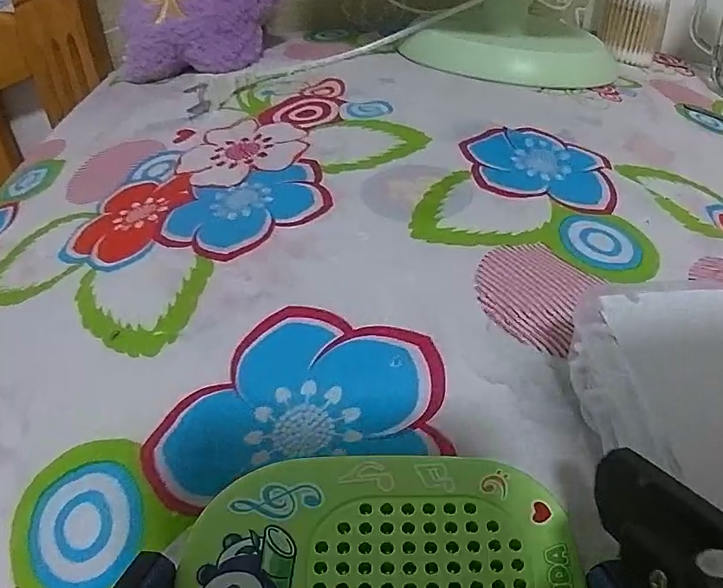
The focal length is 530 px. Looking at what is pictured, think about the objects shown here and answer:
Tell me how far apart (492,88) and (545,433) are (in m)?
0.259

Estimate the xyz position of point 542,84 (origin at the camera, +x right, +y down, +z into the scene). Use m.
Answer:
(0.120, -0.149, 0.332)

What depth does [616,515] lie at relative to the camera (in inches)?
3.64

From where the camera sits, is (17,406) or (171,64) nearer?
(17,406)

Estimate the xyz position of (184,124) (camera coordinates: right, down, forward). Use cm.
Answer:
(-10.7, -10.8, 30.5)

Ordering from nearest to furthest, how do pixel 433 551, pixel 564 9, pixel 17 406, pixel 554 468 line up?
pixel 433 551 < pixel 554 468 < pixel 17 406 < pixel 564 9

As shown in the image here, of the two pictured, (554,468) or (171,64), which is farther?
(171,64)

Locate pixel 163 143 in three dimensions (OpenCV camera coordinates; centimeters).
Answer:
(-11.4, -9.2, 28.8)

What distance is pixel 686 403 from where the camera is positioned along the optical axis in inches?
4.12

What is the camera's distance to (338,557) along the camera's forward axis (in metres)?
0.102

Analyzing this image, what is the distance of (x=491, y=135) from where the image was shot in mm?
268

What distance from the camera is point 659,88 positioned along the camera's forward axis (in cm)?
35.5

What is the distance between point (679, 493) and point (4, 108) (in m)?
0.645

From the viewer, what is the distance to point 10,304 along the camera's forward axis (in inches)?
7.60

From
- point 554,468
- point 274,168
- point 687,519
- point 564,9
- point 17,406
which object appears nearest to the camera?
point 687,519

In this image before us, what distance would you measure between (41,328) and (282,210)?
0.356 feet

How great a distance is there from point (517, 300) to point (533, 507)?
0.079 m

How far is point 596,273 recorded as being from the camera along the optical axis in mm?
182

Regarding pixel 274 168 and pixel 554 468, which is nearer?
pixel 554 468

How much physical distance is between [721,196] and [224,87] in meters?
0.316

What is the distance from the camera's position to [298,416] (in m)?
0.142

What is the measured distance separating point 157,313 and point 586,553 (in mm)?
155

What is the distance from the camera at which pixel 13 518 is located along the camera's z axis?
0.395ft
